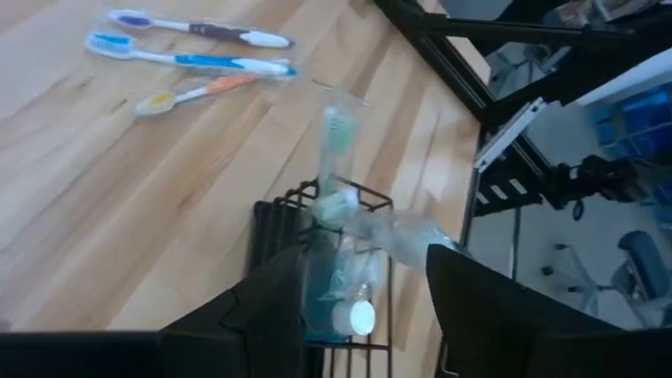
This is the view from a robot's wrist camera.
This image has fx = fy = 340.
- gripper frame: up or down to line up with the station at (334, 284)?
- Down
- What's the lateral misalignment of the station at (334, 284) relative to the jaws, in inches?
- 0.5 inches to the left
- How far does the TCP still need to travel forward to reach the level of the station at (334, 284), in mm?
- Approx. 103 millimetres
